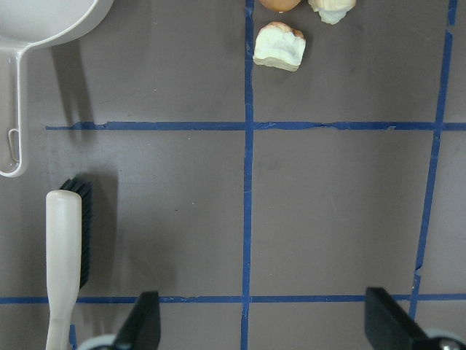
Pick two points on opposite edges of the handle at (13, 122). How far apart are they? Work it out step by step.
True span ≈ 13.3 cm
Opposite edges: (13, 45), (13, 176)
Apparent span = 176 - 45 = 131 px
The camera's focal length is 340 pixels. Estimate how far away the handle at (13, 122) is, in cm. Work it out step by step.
Distance from the camera = focal length · true span / apparent span = 340 · 13.3 / 131 = 34.5 cm
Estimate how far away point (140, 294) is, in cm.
46.7
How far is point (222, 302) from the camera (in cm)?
47.2
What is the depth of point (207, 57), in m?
0.401
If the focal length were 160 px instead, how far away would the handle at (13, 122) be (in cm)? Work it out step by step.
Distance from the camera = focal length · true span / apparent span = 160 · 13.3 / 131 = 16.2 cm
